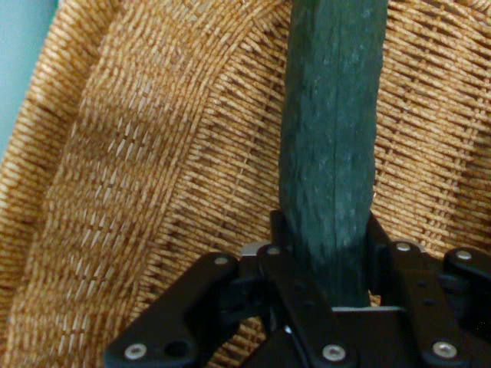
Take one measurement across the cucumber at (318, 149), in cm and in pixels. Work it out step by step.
True size ≈ 3.4 cm
Edges: (280, 147), (373, 153)
Apparent size = √((373 - 280)² + (153 - 147)²) = 93 px
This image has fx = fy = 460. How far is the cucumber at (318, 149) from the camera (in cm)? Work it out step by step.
Depth = focal length × true size / apparent size = 460 × 3.4 / 93 = 16.8 cm
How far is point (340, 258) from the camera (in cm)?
16.4
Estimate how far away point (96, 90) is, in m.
0.182
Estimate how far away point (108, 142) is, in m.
0.195
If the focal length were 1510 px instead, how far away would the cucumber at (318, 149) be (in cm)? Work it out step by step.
Depth = focal length × true size / apparent size = 1510 × 3.4 / 93 = 55.2 cm
